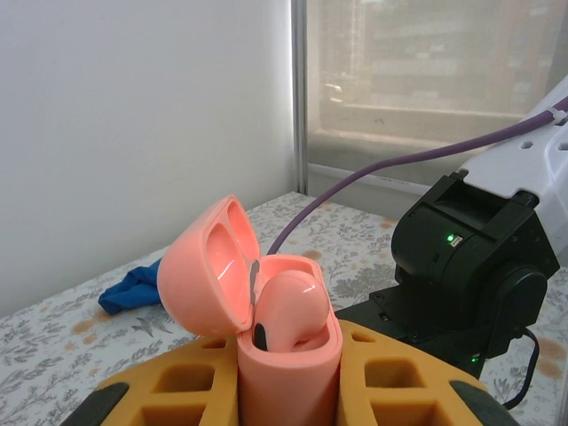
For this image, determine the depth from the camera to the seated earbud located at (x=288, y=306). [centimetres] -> 7.0 cm
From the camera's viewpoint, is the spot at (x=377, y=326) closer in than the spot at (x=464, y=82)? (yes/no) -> yes
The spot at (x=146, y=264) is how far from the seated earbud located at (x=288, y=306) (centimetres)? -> 70.4 cm
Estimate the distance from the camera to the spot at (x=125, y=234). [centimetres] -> 74.3 cm
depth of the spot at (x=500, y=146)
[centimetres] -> 22.6 cm
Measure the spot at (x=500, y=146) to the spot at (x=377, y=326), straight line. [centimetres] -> 14.1 cm
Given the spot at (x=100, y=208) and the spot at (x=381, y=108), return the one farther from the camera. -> the spot at (x=381, y=108)
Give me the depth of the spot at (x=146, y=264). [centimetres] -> 71.3 cm
